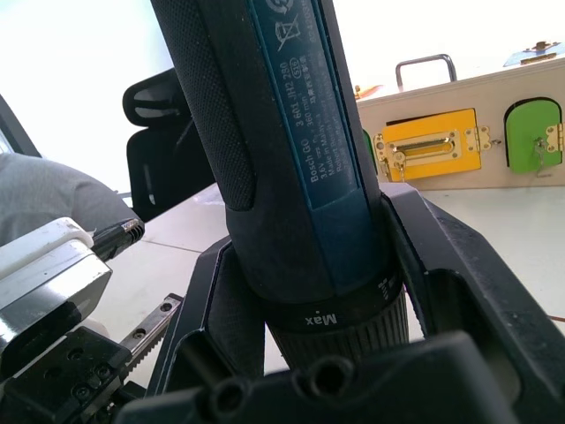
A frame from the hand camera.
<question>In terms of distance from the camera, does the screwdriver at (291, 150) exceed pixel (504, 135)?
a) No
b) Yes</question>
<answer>a</answer>
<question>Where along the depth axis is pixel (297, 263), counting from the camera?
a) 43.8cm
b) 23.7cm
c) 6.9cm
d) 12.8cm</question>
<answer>c</answer>
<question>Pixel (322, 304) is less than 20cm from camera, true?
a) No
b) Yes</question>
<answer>b</answer>
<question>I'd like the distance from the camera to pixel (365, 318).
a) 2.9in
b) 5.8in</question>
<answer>a</answer>
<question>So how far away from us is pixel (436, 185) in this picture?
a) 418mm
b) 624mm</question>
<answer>a</answer>
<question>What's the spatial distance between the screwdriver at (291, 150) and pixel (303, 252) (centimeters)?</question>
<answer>2.0cm.</answer>
